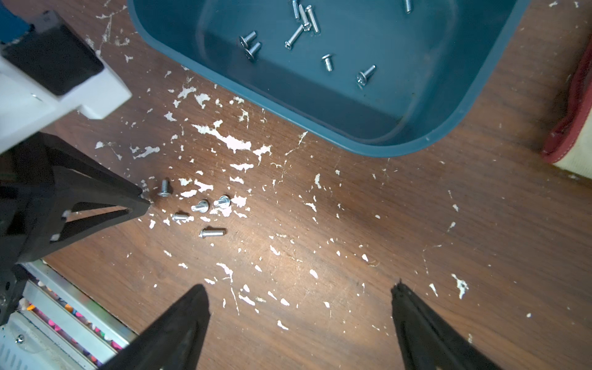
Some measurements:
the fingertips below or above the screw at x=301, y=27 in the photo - below
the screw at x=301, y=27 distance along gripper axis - 16.4 cm
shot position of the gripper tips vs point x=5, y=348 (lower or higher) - higher
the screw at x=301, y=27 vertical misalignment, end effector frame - up 11.9 cm
